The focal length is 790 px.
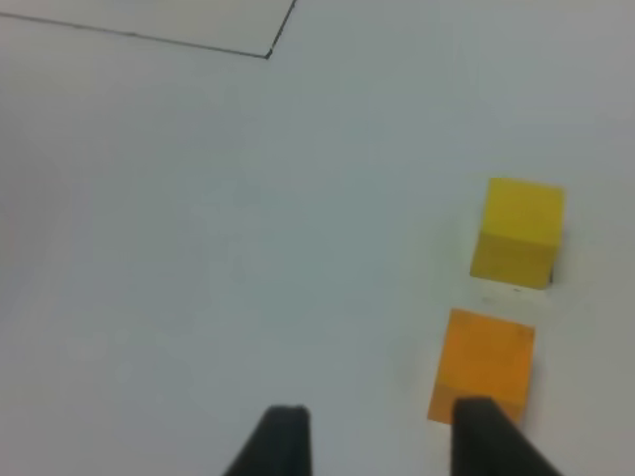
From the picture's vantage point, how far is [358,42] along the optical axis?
0.570 meters

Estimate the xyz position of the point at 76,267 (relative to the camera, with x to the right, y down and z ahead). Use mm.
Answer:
(-133, 16, 441)

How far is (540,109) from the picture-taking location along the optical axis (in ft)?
1.708

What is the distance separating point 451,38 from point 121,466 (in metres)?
0.373

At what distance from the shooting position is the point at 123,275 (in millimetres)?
437

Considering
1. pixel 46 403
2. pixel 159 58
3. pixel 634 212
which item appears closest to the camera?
pixel 46 403

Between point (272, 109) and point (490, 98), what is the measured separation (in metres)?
0.146

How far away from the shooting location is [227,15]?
1.940ft

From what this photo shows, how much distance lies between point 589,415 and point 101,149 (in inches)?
12.83

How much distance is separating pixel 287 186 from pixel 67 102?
16.6 cm

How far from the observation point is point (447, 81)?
54.1 centimetres

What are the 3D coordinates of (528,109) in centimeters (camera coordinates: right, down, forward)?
(14.0, -8.5, 52.1)

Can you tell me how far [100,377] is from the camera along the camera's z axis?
396mm

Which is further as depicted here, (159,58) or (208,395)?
(159,58)

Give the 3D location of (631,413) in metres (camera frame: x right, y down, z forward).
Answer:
(0.151, 0.085, 0.378)

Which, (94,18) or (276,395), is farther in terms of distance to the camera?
(94,18)

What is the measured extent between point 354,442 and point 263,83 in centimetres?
27.1

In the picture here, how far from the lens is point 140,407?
0.384 m

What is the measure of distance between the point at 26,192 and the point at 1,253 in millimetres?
46

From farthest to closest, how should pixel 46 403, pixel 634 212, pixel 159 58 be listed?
pixel 159 58 > pixel 634 212 > pixel 46 403

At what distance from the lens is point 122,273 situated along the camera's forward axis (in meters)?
0.438

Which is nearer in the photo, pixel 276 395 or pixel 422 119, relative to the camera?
pixel 276 395

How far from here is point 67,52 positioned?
0.565 metres
